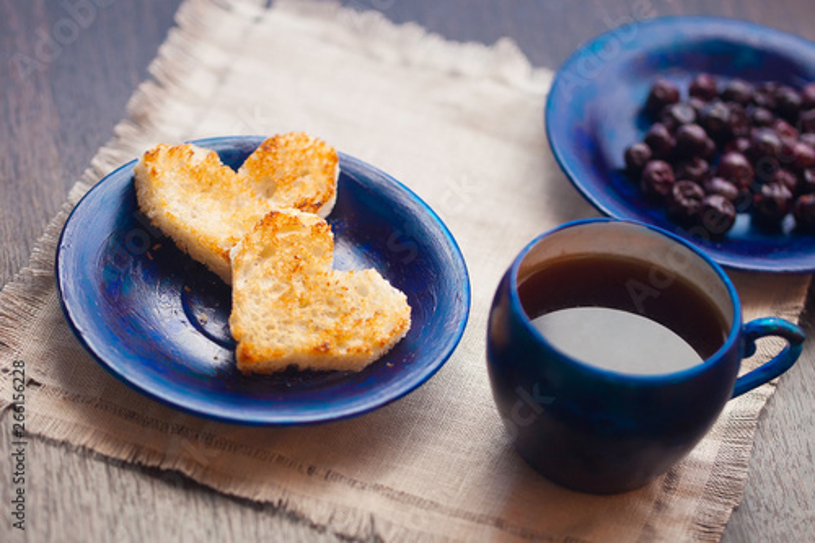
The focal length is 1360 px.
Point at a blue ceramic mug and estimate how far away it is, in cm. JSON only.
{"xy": [618, 401], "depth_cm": 44.1}
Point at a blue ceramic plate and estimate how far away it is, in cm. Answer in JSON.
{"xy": [193, 304], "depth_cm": 52.3}
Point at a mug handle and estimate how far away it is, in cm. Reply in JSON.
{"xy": [773, 362], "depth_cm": 47.5}
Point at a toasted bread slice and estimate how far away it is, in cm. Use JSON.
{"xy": [230, 193], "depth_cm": 55.1}
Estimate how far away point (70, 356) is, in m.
0.514
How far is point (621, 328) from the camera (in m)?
0.476
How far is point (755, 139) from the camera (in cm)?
62.7
